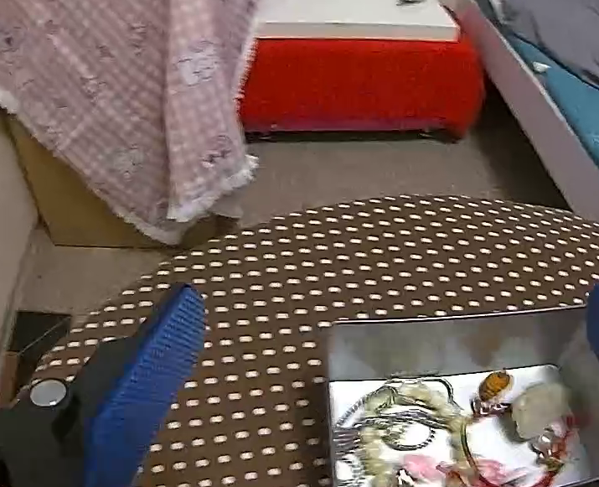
viewer distance to the spot at pixel 41,403 ... 78 millimeters
the spot at pixel 580,105 distance to camera ... 980 millimeters
depth reading for the spot at pixel 526,194 ... 1400 millimeters
